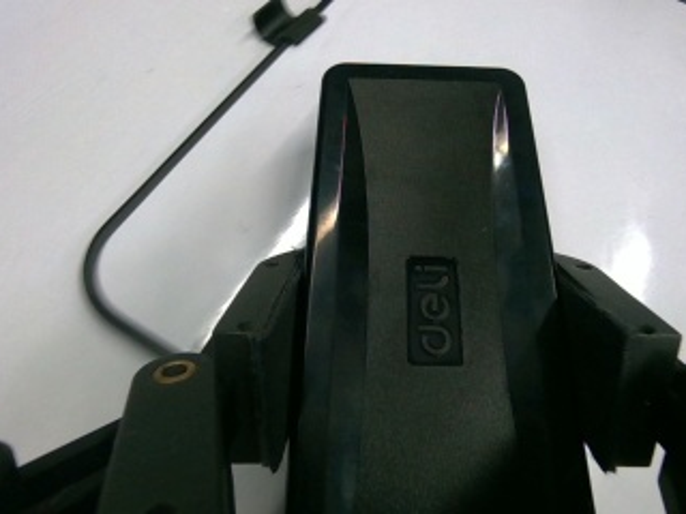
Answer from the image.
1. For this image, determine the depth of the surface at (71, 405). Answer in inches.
About 4.5 inches.
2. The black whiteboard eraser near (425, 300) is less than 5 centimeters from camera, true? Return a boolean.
False
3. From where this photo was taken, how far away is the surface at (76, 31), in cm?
About 16.8 centimeters.
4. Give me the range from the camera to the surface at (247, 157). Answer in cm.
About 14.1 centimeters.
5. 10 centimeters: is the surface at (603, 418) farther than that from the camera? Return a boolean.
False
